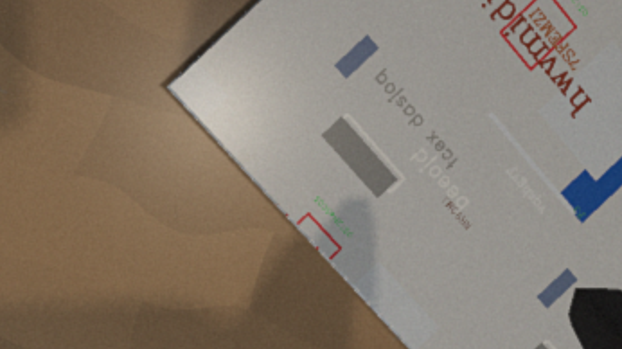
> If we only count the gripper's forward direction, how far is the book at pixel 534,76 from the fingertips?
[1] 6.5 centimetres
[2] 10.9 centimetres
[2]
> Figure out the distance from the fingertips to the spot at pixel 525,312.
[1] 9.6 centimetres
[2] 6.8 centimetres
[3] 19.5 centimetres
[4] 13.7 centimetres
[4]
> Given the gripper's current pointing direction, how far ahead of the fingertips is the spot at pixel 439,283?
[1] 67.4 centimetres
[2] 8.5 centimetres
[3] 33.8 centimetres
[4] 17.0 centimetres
[2]
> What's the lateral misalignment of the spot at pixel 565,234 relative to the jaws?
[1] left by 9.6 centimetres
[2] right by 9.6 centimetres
[2]
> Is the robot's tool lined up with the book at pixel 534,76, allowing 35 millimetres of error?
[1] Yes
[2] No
[2]
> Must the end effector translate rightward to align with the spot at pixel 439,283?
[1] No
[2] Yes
[2]
